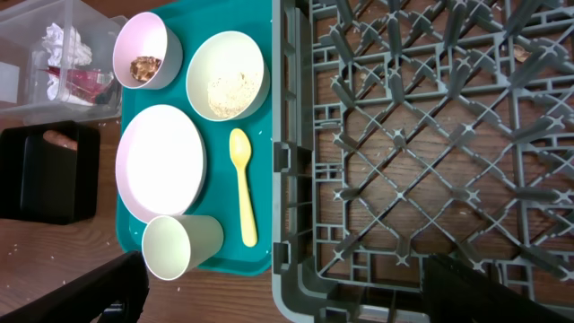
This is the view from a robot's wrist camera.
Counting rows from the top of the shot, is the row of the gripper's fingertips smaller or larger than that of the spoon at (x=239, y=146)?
The row number is larger for the gripper's fingertips.
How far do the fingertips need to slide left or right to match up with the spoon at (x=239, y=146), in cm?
That's 6 cm to the left.
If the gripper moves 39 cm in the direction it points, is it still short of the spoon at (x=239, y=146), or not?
No.
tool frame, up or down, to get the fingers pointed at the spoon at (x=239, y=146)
The gripper should go down.
